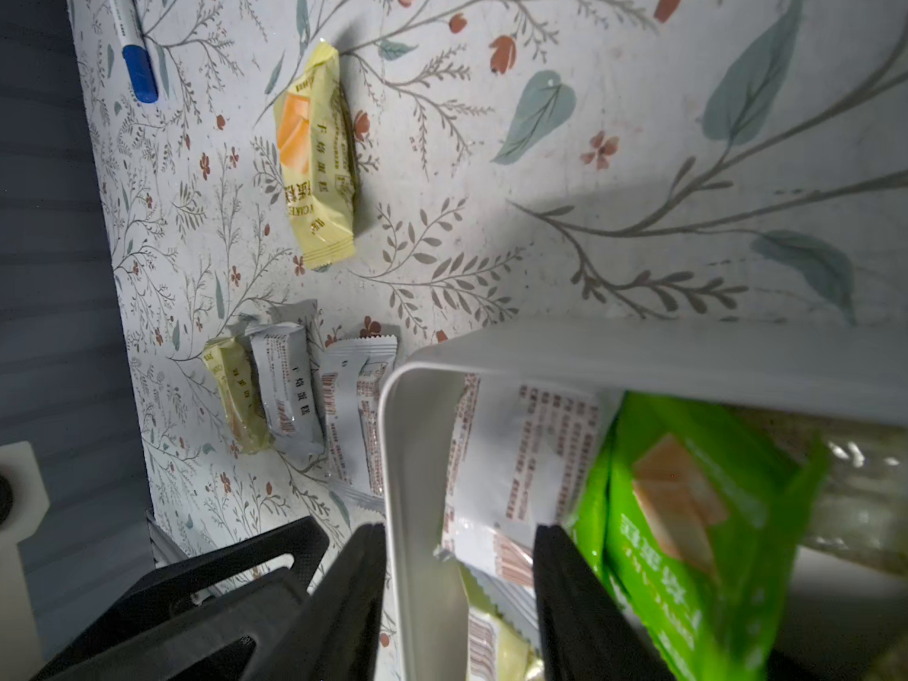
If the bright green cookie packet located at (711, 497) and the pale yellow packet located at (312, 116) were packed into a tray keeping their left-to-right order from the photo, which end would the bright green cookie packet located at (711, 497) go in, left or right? right
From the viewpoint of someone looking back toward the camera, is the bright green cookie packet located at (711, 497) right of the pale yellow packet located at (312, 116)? no
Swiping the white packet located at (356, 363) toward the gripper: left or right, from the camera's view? right
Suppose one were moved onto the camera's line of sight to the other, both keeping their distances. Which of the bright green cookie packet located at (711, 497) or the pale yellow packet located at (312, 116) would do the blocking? the bright green cookie packet
